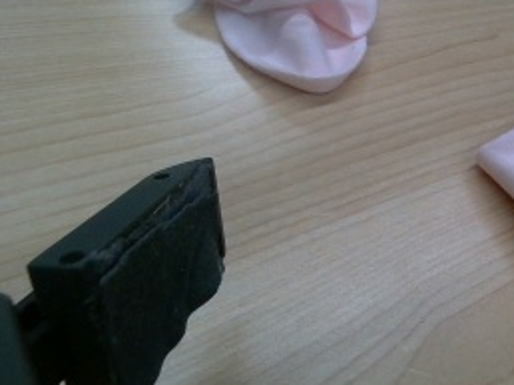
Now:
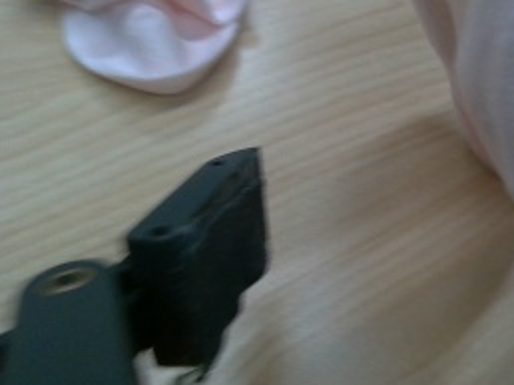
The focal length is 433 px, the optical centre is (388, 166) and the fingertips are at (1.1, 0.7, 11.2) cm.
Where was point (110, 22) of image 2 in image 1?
[265, 25]
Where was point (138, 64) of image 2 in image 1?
[292, 64]
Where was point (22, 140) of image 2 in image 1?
[201, 119]
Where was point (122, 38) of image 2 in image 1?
[276, 40]
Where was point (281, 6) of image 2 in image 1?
[399, 27]
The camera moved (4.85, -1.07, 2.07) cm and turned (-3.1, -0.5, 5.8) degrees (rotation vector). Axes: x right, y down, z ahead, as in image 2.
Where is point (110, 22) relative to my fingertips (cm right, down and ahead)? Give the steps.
In image 1: (265, 25)
Lens distortion: small
With the camera's turn undone = (265, 25) rotated by (3.1, 0.5, -5.8) degrees = (252, 12)
Parallax in x = 252 - 110 = 142 px
Pixels from centre = 252 - 388 = -136 px
Depth = (focal length · move right - pixels from centre · move ahead) / parallax = (433 · 4.85 - (-136) · 2.07) / 142 = (2100.05 - (-281.52)) / 142 = 2381.57 / 142 = 16.8 cm
Right of the camera = (x - centre x) · depth / focal length = (110 - 388) · 16.8 / 433 = -10.8 cm
Down from the camera = (y - centre y) · depth / focal length = (22 - 166) · 16.8 / 433 = -5.6 cm
Offset = (right, down, depth) - fingertips = (-10.8, -5.6, 16.8) - (1.1, 0.7, 11.2) = (-11.9, -6.3, 5.6) cm
Is that point where the fingertips would close? no
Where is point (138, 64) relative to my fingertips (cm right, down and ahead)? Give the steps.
In image 1: (292, 64)
Lens distortion: small
With the camera's turn undone = (292, 64) rotated by (3.1, 0.5, -5.8) degrees = (284, 49)
Parallax in x = 284 - 138 = 146 px
Pixels from centre = 284 - 388 = -104 px
Depth = (focal length · move right - pixels from centre · move ahead) / parallax = (433 · 4.85 - (-104) · 2.07) / 146 = (2100.05 - (-215.28)) / 146 = 2315.33 / 146 = 15.9 cm
Right of the camera = (x - centre x) · depth / focal length = (138 - 388) · 15.9 / 433 = -9.2 cm
Down from the camera = (y - centre y) · depth / focal length = (64 - 166) · 15.9 / 433 = -3.7 cm
Offset = (right, down, depth) - fingertips = (-9.2, -3.7, 15.9) - (1.1, 0.7, 11.2) = (-10.3, -4.4, 4.7) cm
Is that point where the fingertips would close? no
